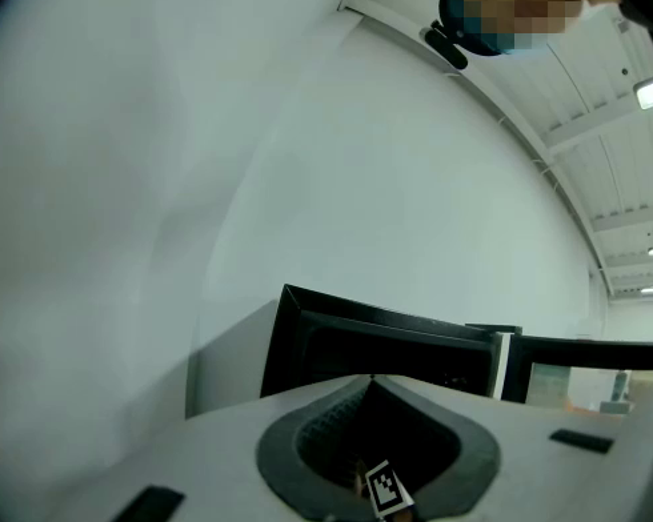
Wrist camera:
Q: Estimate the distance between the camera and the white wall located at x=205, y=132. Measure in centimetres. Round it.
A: 50
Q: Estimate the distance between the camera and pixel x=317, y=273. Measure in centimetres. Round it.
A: 57
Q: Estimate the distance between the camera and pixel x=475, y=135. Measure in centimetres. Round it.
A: 94
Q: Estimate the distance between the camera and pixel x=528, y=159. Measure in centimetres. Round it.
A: 120
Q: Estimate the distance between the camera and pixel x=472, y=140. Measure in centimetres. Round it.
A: 92
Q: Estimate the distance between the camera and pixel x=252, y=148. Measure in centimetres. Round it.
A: 55
